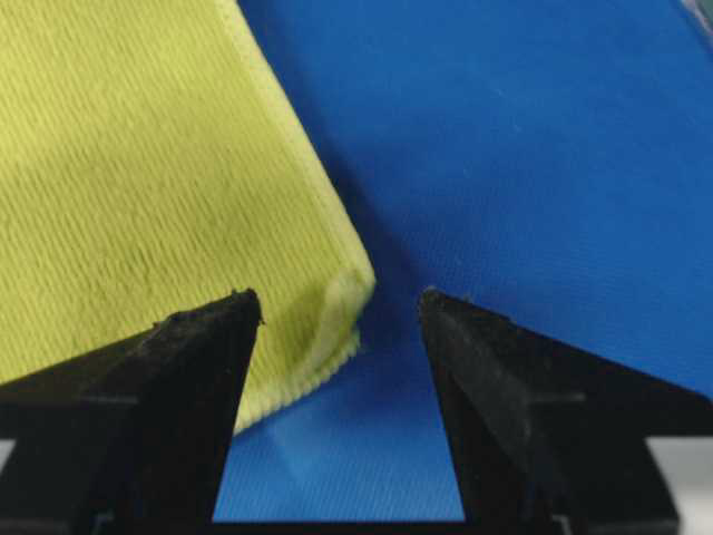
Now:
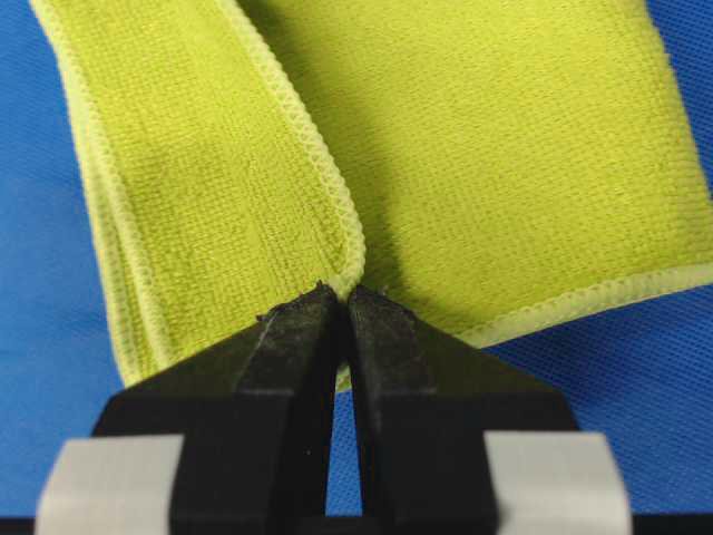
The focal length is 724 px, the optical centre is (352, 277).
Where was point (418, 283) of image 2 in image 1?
out of view
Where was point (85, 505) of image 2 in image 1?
out of view
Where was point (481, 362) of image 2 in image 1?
on the gripper
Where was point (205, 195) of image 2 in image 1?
out of view
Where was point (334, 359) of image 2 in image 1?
on the gripper
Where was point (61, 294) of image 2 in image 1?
out of view
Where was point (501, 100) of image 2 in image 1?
out of view
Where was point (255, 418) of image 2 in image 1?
on the gripper
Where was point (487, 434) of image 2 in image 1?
on the gripper
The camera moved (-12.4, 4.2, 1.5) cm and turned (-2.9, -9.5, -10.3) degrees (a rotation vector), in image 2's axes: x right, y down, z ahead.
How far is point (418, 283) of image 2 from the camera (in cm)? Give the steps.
In image 1: out of view, so can't triangulate
Depth by eye ≈ 16.3 cm
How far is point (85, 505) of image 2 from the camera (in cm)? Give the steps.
In image 1: out of view, so can't triangulate
Depth by eye ≈ 7.1 cm
